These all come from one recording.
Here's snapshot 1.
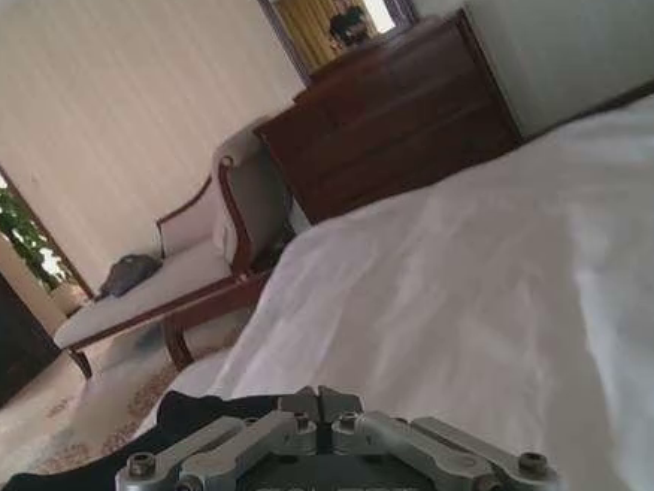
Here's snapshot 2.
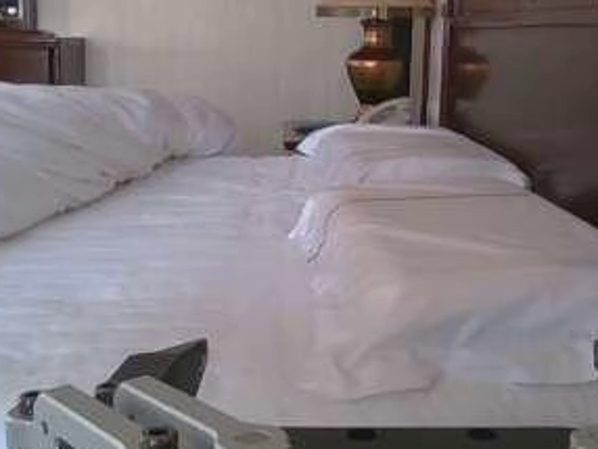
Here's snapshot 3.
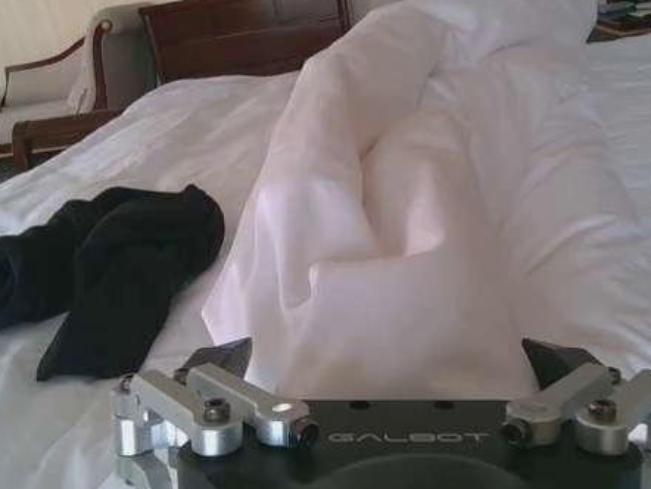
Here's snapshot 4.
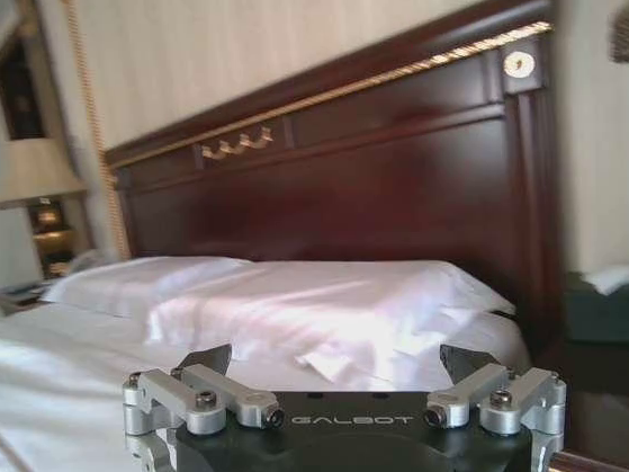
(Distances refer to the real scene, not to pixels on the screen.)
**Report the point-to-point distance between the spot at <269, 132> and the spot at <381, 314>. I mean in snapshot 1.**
7.3 feet

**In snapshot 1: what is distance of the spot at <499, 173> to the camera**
4.2 feet

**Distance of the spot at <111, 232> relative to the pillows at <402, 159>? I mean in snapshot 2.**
2.0 feet

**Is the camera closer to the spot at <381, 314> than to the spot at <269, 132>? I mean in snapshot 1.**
yes

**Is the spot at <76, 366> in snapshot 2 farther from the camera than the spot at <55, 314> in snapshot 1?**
no

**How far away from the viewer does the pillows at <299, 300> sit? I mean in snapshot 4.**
2.8 feet

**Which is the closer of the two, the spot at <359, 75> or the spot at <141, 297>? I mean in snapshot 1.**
the spot at <359, 75>

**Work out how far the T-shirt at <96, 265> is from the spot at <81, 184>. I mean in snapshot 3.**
1.6 feet

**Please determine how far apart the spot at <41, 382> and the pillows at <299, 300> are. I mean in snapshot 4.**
1.4 feet

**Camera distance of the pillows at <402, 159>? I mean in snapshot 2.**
5.6 feet

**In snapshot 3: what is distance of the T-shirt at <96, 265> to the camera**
1.9 feet

